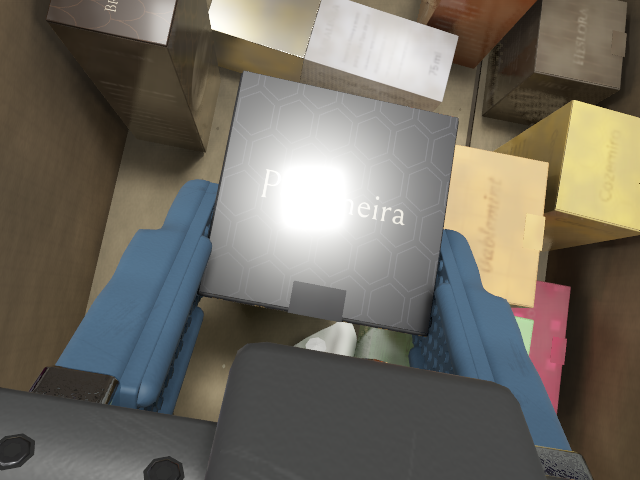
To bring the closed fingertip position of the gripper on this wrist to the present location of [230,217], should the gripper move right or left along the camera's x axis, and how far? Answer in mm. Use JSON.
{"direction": "left", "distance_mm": 23}

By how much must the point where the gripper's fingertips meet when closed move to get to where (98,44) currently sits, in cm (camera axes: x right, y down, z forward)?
(-8.4, -7.5, 4.2)

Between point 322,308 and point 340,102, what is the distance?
5.4cm

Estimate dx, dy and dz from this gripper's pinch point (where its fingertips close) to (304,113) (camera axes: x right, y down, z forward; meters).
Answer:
(-0.004, -0.035, -0.019)

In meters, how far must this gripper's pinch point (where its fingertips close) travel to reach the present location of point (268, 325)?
0.174

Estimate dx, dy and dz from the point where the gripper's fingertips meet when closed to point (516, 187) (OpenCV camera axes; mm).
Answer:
(80, -23, 58)

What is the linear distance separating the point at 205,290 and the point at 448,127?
0.077 m

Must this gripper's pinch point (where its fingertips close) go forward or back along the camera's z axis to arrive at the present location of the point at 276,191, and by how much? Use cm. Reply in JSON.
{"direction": "back", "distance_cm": 2.2}

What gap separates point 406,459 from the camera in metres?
0.047

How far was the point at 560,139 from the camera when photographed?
24.4 cm

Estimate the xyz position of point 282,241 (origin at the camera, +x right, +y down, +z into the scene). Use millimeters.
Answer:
(-10, 0, 135)

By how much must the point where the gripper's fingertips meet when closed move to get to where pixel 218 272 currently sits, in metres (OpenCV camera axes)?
(-0.025, 0.007, -0.026)

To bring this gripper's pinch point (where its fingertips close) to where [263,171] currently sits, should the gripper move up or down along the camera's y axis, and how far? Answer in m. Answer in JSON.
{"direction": "up", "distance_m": 0.019}

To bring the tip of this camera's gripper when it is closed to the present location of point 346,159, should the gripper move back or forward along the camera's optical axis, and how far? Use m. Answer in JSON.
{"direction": "back", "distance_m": 0.019}

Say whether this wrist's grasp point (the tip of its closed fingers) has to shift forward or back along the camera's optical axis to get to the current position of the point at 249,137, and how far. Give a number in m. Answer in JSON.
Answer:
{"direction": "back", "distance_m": 0.021}

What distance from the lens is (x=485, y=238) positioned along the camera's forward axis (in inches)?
8.35

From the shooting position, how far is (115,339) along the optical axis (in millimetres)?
92

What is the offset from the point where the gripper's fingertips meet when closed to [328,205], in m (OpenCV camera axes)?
(0.002, -0.010, -0.021)

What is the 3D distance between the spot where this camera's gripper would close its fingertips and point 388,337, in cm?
11.0

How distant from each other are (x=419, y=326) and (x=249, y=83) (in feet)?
0.253
